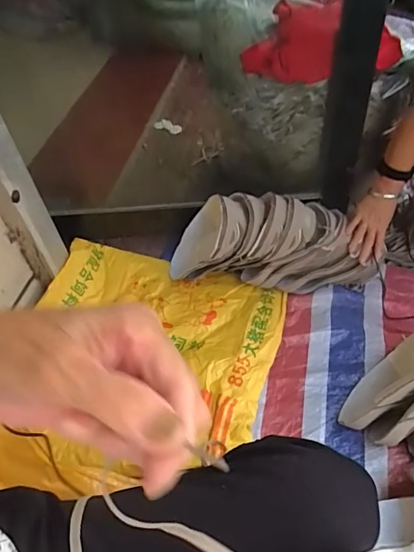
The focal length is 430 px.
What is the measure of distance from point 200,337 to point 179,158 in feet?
2.311

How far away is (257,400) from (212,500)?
50.1 centimetres

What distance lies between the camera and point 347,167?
1.003m

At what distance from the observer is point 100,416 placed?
169 millimetres

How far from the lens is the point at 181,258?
1075mm

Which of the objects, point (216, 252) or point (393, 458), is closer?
point (393, 458)

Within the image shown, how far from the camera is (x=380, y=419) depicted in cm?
77.7

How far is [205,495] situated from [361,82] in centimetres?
80.8

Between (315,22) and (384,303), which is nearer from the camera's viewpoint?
(315,22)

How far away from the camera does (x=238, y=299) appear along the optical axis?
3.295ft

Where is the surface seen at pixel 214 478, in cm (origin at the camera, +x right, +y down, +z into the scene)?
(0.6, 17.4, 35.7)

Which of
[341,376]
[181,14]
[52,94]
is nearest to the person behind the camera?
[341,376]

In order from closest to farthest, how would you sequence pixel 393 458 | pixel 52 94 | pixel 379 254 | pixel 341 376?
pixel 393 458
pixel 341 376
pixel 379 254
pixel 52 94

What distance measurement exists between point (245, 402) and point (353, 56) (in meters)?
0.669

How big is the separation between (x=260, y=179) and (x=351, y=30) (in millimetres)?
373

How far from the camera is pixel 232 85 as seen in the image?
0.896 meters

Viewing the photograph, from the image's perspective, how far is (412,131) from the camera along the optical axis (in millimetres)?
806

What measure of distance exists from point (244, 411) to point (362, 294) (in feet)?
1.340

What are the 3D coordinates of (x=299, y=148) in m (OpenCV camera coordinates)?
(0.196, -0.267, 0.945)

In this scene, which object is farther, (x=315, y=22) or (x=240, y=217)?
(x=240, y=217)

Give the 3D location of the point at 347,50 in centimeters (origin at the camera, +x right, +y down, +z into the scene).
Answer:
(25.6, -40.5, 82.5)

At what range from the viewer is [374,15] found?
776 millimetres

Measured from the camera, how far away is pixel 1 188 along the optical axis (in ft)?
2.667
